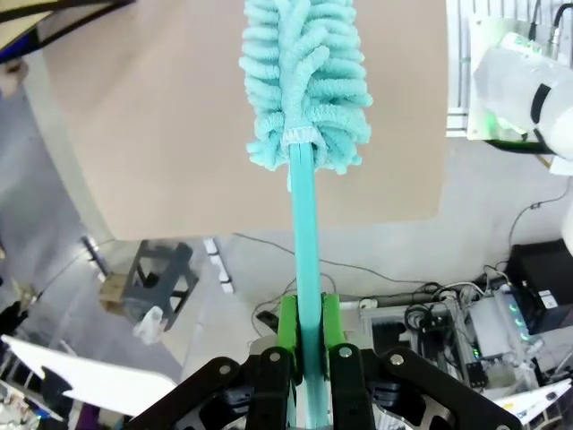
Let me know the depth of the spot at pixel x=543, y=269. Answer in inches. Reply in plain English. Looking through the camera, the spot at pixel x=543, y=269 is about 54.4 in away.
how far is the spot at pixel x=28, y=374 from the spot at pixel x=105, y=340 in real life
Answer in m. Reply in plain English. The 3D distance between the spot at pixel x=105, y=340 and the spot at pixel x=28, y=374 comes to 0.805 m.
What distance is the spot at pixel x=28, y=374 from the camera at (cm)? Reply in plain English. The spot at pixel x=28, y=374 appears at a camera distance of 177.2 cm.
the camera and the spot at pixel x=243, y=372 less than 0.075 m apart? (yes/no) No.
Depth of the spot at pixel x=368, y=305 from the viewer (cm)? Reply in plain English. From the lens, the spot at pixel x=368, y=305 is about 185.5 cm away.
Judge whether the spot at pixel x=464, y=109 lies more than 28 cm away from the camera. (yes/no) Yes.
